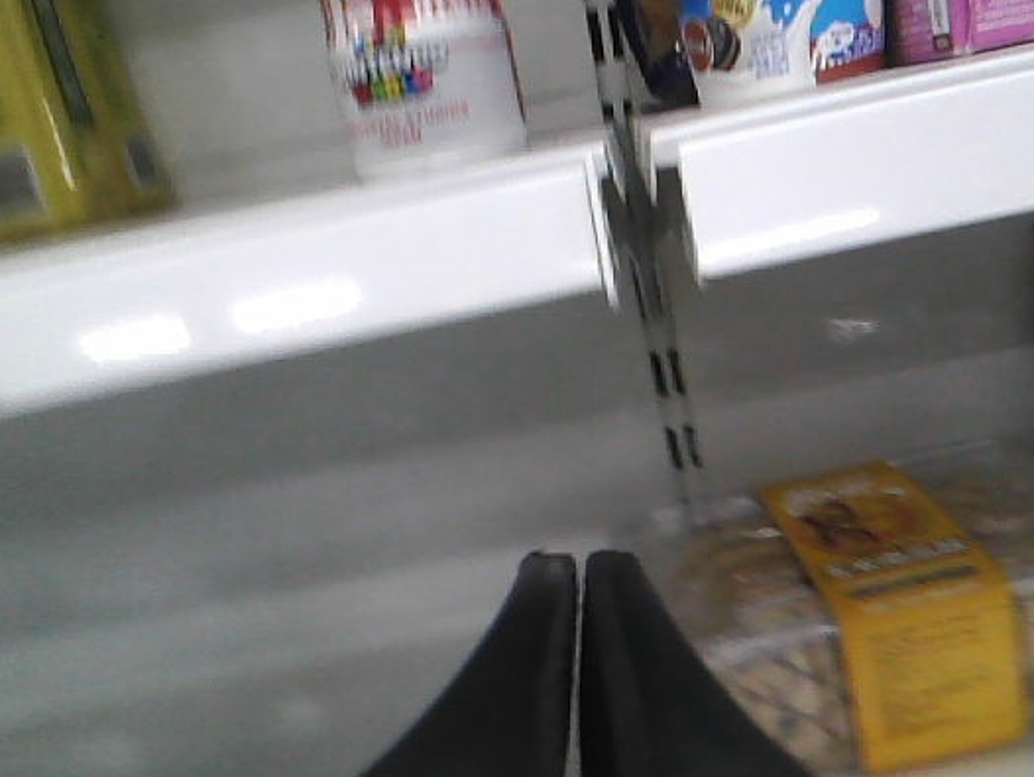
The yellow label is roughly 7.4 centimeters across.
In the real world, the longest dimension of the yellow label is about 16.1 centimeters.
